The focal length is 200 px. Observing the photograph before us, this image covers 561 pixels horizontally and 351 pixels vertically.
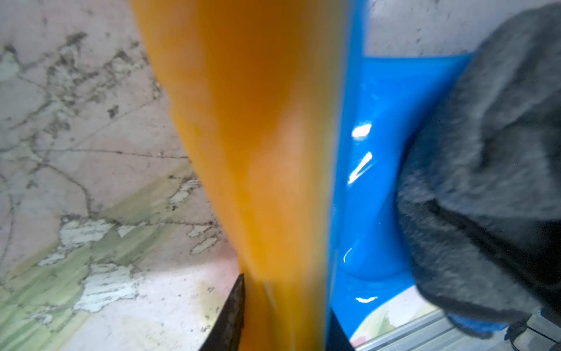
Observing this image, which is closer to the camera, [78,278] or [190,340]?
[78,278]

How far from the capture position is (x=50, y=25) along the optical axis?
0.064 meters

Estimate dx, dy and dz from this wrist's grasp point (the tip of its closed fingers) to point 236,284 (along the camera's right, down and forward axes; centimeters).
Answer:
(-1.7, -0.5, -1.1)

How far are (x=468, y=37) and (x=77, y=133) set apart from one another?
0.203 m

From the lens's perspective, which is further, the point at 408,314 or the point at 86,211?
the point at 408,314

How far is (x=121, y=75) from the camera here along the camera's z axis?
7.4 cm

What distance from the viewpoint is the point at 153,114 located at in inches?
3.18

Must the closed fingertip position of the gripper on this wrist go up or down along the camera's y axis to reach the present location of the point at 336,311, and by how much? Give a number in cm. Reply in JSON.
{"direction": "down", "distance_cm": 5.3}

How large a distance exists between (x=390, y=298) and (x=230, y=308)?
0.523 feet

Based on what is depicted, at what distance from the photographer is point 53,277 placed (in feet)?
0.284

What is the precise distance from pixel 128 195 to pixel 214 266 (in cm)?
5.6

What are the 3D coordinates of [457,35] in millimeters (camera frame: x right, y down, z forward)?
(105, -73, 114)

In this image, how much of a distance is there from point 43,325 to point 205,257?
0.075 metres

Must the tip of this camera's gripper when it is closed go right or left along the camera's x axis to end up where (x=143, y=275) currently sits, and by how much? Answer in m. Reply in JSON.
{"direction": "left", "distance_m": 0.067}

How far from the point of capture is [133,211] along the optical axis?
0.089 meters

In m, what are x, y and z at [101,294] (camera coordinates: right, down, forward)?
(-0.085, 0.056, 0.095)

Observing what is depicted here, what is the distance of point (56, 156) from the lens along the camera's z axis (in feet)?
0.245

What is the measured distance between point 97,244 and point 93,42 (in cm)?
7.7

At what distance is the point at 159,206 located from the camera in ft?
0.302

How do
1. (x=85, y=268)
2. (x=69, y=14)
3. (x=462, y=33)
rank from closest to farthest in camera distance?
(x=69, y=14) < (x=85, y=268) < (x=462, y=33)

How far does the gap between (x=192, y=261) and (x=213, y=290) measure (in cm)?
2.4

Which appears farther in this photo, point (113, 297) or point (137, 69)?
point (113, 297)

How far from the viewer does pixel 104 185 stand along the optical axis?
82mm

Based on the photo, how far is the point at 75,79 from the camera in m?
0.070

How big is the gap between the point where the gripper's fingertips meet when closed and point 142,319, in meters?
0.077

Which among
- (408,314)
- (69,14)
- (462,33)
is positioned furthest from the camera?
(408,314)

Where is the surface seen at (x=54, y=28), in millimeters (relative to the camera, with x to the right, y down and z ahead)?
(-73, -44, 65)
